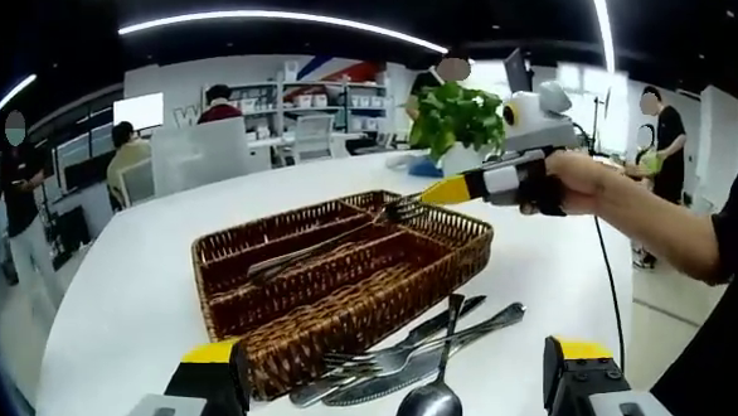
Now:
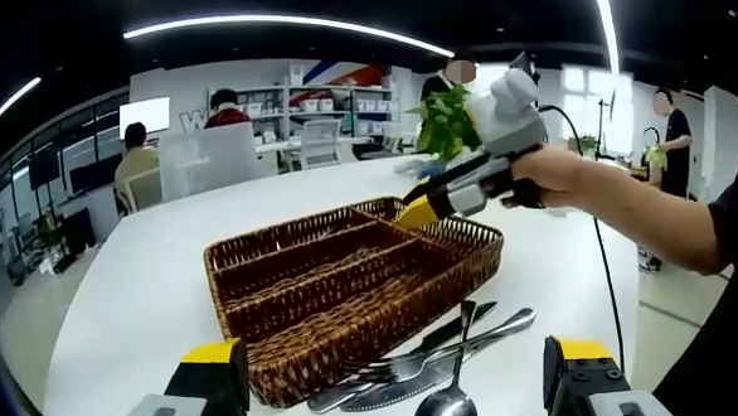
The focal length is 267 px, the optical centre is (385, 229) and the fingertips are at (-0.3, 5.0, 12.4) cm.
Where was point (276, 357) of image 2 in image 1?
[259, 349]
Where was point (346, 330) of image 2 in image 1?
[328, 322]
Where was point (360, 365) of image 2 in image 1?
[345, 358]
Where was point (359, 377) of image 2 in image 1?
[343, 370]
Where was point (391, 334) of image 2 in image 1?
[375, 327]
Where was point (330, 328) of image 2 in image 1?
[315, 321]
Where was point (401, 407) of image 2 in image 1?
[384, 402]
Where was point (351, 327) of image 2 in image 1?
[333, 319]
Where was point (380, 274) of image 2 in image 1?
[367, 266]
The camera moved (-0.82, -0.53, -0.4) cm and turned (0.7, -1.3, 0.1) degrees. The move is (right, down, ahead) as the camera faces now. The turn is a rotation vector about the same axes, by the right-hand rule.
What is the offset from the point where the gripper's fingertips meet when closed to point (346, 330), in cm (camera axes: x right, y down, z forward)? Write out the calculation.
In image 1: (328, 322)
Lens distortion: too large to triangulate
Depth ≈ 18.3 cm
Right of the camera ≈ -2.8 cm
Down from the camera ≈ 7.4 cm
From the fingertips = (right, down, depth) - fingertips = (-2.8, 7.4, 18.3) - (-0.3, 5.0, 12.4) = (-2.5, 2.4, 5.9) cm
Between the fingers? no
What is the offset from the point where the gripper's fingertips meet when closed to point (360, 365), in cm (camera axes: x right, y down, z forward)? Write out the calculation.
In image 1: (345, 358)
Lens distortion: too large to triangulate
Depth ≈ 20.2 cm
Right of the camera ≈ -2.1 cm
Down from the camera ≈ 11.4 cm
From the fingertips = (right, down, depth) - fingertips = (-2.1, 11.4, 20.2) - (-0.3, 5.0, 12.4) = (-1.8, 6.4, 7.8) cm
Between the fingers? no
